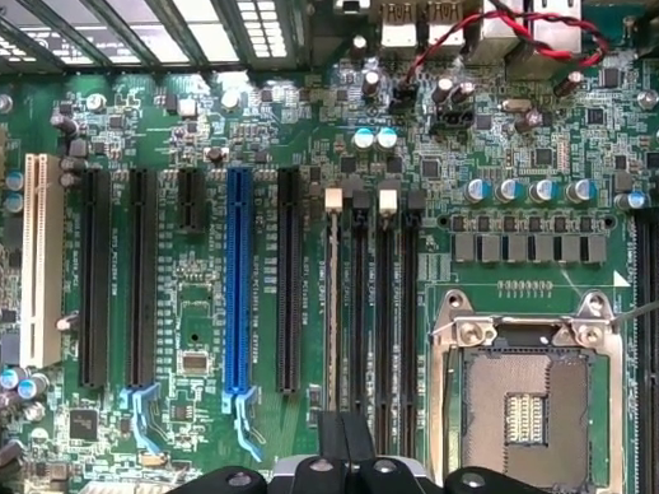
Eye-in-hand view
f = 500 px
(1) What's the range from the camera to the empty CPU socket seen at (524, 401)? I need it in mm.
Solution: 206 mm
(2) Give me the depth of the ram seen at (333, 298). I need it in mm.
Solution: 204 mm
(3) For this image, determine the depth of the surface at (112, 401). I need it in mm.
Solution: 208 mm
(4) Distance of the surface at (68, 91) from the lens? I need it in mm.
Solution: 210 mm
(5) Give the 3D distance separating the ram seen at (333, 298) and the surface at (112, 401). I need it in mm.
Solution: 104 mm
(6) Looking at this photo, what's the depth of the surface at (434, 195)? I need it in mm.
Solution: 209 mm
